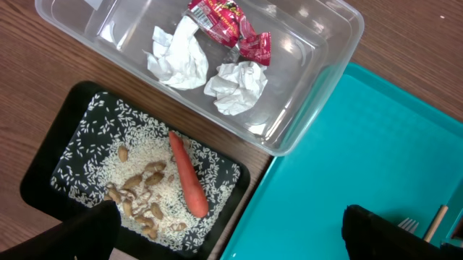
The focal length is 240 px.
Query: The red wrapper at (218, 14) — depth?
1: 317 millimetres 2: 172 millimetres 3: 583 millimetres 4: 1073 millimetres
Result: 1
Query: Which direction and how far sideways to align the fingertips with the black tray at (48, 201)?
1: right: 271 millimetres 2: left: 271 millimetres
Result: 2
Query: the move, not forward, that aims the claw at the red wrapper at (218, 14)?
1: left: 20 millimetres and down: 74 millimetres 2: left: 20 millimetres and up: 74 millimetres
Result: 2
Query: Where's the carrot relative to the claw, left or right?
1: right 2: left
Result: 2
Query: What side-to-side motion aligns the claw with the bare teal serving tray at (375, 157)?
1: left: 224 millimetres 2: right: 224 millimetres
Result: 2
